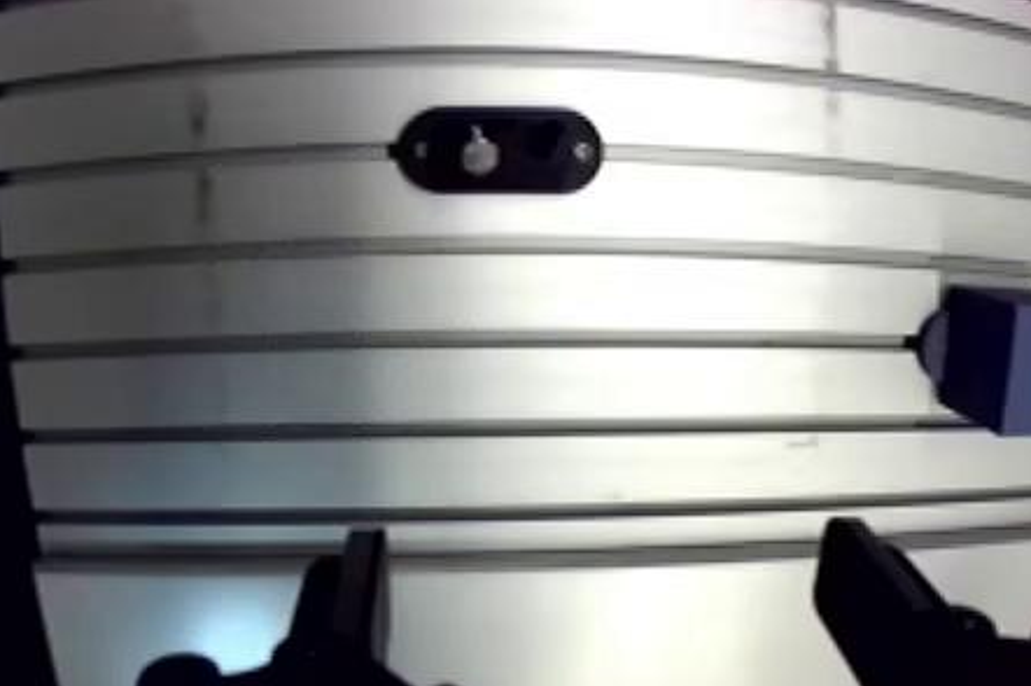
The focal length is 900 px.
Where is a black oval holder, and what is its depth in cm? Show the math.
Location: (528, 173)
Edges: (388, 151), (602, 151)
Size in pixels = 602 - 388 = 214 px
True size ~ 11.0 cm
Depth = focal length * true size / size in pixels = 900 * 11.0 / 214 = 46.3 cm
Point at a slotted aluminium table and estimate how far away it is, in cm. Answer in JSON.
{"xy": [470, 463], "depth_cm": 49.8}
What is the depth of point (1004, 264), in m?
0.479
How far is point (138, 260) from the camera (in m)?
0.461
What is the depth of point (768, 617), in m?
0.523
